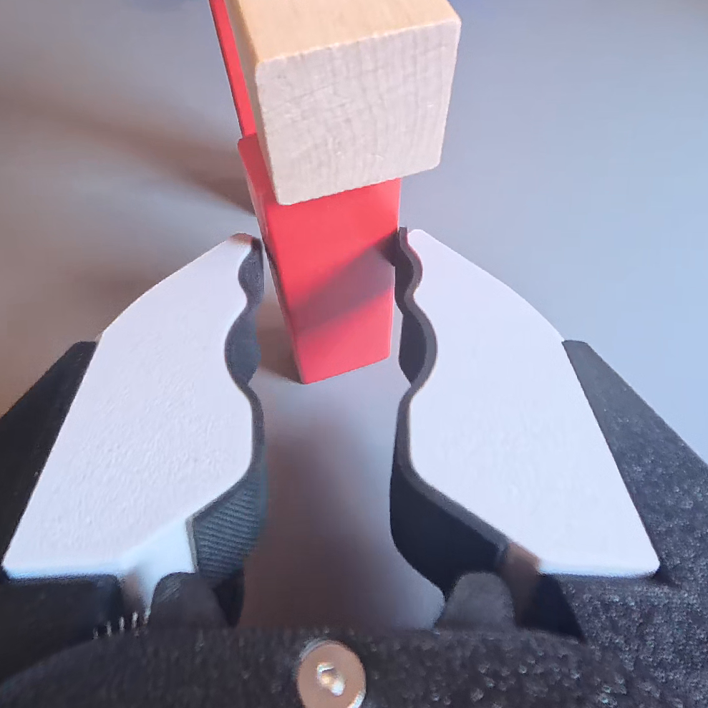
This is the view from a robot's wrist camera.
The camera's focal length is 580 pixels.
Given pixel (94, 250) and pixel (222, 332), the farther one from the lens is pixel (94, 250).
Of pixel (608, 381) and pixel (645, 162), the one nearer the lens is pixel (608, 381).
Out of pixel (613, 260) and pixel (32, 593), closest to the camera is pixel (32, 593).
